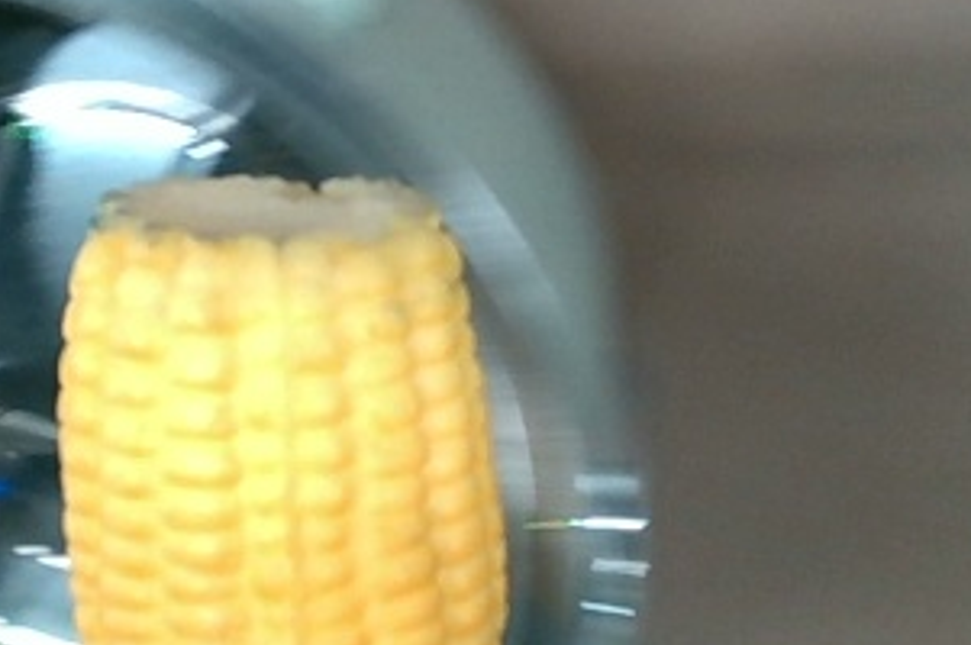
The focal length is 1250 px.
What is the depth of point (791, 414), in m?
0.342
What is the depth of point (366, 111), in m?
0.196
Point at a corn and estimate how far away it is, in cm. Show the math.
Pixel: (282, 507)
Edge pixels: (77, 613), (505, 582)
Apparent size = √((505 − 77)² + (613 − 582)²) = 429 px
Actual size ≈ 4.3 cm
Distance from the camera = focal length × actual size / apparent size = 1250 × 4.3 / 429 = 12.5 cm
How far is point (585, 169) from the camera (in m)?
0.326
